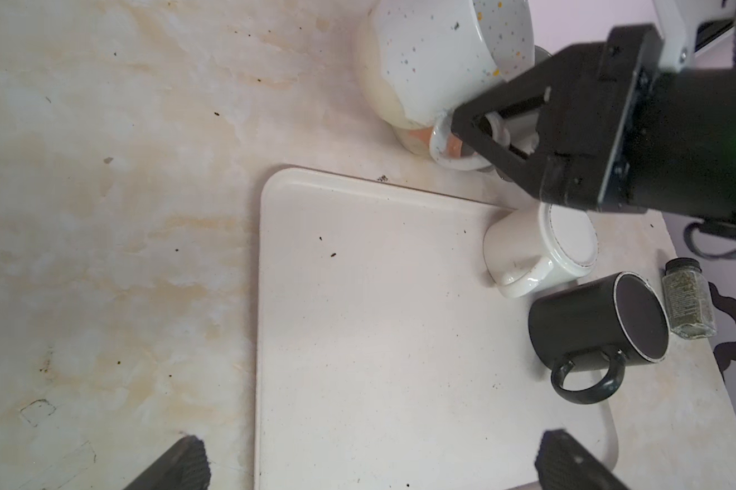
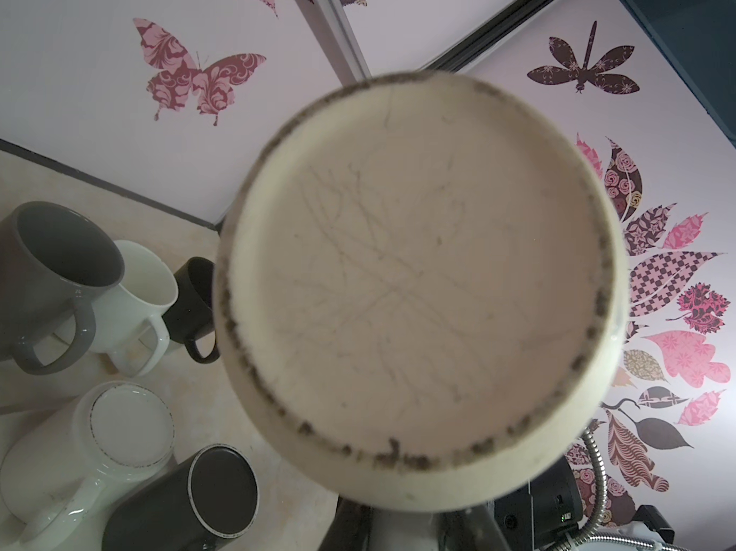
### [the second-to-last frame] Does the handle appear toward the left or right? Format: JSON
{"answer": "right"}

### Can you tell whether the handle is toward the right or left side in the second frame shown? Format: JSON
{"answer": "left"}

